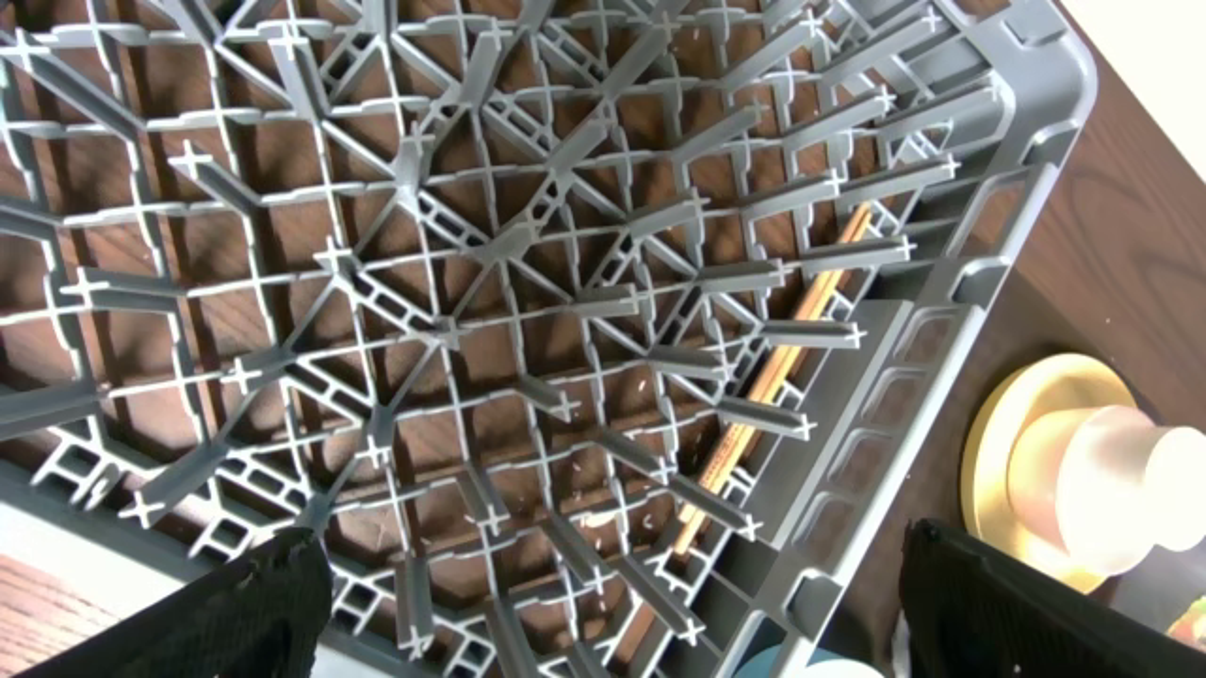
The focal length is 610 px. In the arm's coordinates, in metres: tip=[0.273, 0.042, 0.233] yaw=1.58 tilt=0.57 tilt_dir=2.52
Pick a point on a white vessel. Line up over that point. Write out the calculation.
White vessel: pixel (1131, 500)
Spot straight below the gripper: (445, 402)
Gap right in the image ≈ 0.400 m
Gap up in the image ≈ -0.065 m
Image right, in the arm's axes = (cos(yaw), sin(yaw)) = (cos(1.58), sin(1.58)) = (-0.009, 1.000)
Image up, in the arm's axes = (-sin(yaw), cos(yaw)) = (-1.000, -0.009)
Move = gap right × image right + gap up × image up = 0.400 × (-0.009, 1.000) + (-0.065) × (-1.000, -0.009) = (0.061, 0.401) m
Target = tip + move = (0.273, 0.042) + (0.061, 0.401) = (0.334, 0.443) m
Length of the move = √(0.061² + 0.401²) = 0.406 m
Lined up to begin with (within 0.02 m)? 0.406 ≥ 0.02, so no
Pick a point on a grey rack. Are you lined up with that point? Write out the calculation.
Grey rack: pixel (566, 281)
Spot straight below the gripper: (445, 402)
Gap right in the image ≈ 0.063 m
Gap up in the image ≈ 0.062 m
Image right, in the arm's axes = (cos(yaw), sin(yaw)) = (cos(1.58), sin(1.58)) = (-0.009, 1.000)
Image up, in the arm's axes = (-sin(yaw), cos(yaw)) = (-1.000, -0.009)
Move = gap right × image right + gap up × image up = 0.063 × (-0.009, 1.000) + 0.062 × (-1.000, -0.009) = (-0.063, 0.062) m
Target = tip + move = (0.273, 0.042) + (-0.063, 0.062) = (0.210, 0.104) m
Length of the move = √((-0.063)² + 0.062²) = 0.088 m
Lined up (within 0.02 m)? 0.088 ≥ 0.02, so no
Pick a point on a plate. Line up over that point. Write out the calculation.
Plate: pixel (990, 473)
Spot straight below the gripper: (445, 402)
Gap right in the image ≈ 0.366 m
Gap up in the image ≈ -0.060 m
Image right, in the arm's axes = (cos(yaw), sin(yaw)) = (cos(1.58), sin(1.58)) = (-0.009, 1.000)
Image up, in the arm's axes = (-sin(yaw), cos(yaw)) = (-1.000, -0.009)
Move = gap right × image right + gap up × image up = 0.366 × (-0.009, 1.000) + (-0.060) × (-1.000, -0.009) = (0.057, 0.367) m
Target = tip + move = (0.273, 0.042) + (0.057, 0.367) = (0.330, 0.409) m
Length of the move = √(0.057² + 0.367²) = 0.371 m
Lined up to begin with (within 0.02 m)? 0.371 ≥ 0.02, so no
